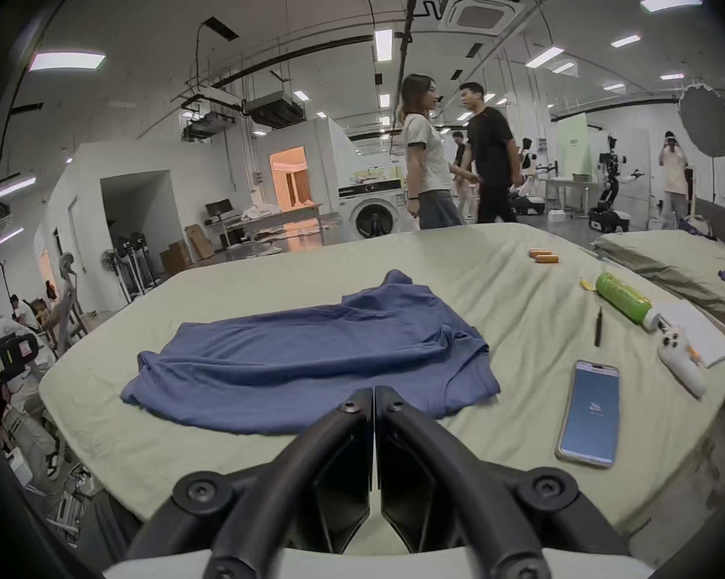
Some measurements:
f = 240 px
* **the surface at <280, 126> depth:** 590.6 cm
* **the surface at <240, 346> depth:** 45.2 cm
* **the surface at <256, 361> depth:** 40.4 cm
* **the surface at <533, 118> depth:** 450.8 cm
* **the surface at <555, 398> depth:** 21.5 cm
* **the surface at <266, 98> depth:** 446.3 cm
